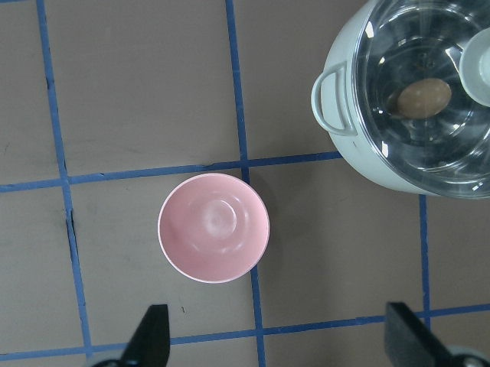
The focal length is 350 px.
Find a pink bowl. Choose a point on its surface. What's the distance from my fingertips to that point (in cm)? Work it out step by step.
Where the fingertips would meet: at (274, 311), depth ≈ 16.0 cm
Pink bowl: at (213, 227), depth ≈ 47.0 cm
Ahead = object depth - fingertip depth = 47.0 - 16.0 = 31.0 cm
Right of the fingertips ≈ -5.7 cm
Down from the fingertips ≈ 0.1 cm
Total distance = √(ahead² + right² + down²) = √(31.0² + (-5.7)² + 0.1²) = 31.5 cm
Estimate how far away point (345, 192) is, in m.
0.48
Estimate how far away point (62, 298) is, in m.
0.48
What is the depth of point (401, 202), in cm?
48.3
